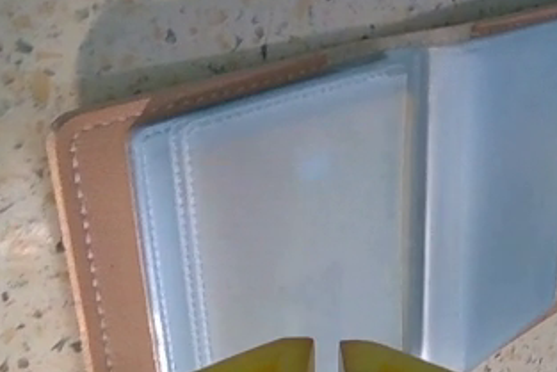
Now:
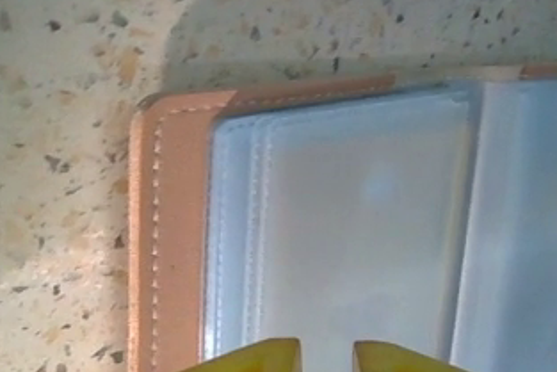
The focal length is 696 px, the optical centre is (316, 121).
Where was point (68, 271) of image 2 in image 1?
[14, 279]
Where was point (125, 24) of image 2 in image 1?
[30, 49]
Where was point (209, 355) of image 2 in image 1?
[160, 339]
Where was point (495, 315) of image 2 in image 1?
[467, 267]
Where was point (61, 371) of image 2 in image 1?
[23, 364]
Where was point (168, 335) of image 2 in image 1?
[117, 326]
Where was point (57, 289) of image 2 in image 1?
[6, 295]
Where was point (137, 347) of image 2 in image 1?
[88, 339]
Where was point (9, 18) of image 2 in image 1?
out of view
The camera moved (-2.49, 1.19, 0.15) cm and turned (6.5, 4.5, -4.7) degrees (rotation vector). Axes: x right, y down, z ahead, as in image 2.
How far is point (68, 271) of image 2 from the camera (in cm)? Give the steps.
Match in image 1: (14, 279)
Lens distortion: small
Without the rotation = (14, 279) rotated by (-6.5, -4.5, 4.7) degrees = (-81, 343)
Disparity in x = -81 - 68 = -149 px
Pixels from centre = -81 - 316 = -397 px
Depth = (focal length * move right - pixels from centre * move ahead) / disparity = (696 * (-2.49) - (-397) * 0.15) / (-149) = (-1733.04 - (-59.55)) / (-149) = -1673.49 / (-149) = 11.2 cm
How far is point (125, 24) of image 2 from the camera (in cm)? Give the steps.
Match in image 1: (30, 49)
Lens distortion: small
Without the rotation = (30, 49) rotated by (-6.5, -4.5, 4.7) degrees = (-30, 101)
Disparity in x = -30 - 125 = -155 px
Pixels from centre = -30 - 316 = -346 px
Depth = (focal length * move right - pixels from centre * move ahead) / disparity = (696 * (-2.49) - (-346) * 0.15) / (-155) = (-1733.04 - (-51.9)) / (-155) = -1681.14 / (-155) = 10.8 cm
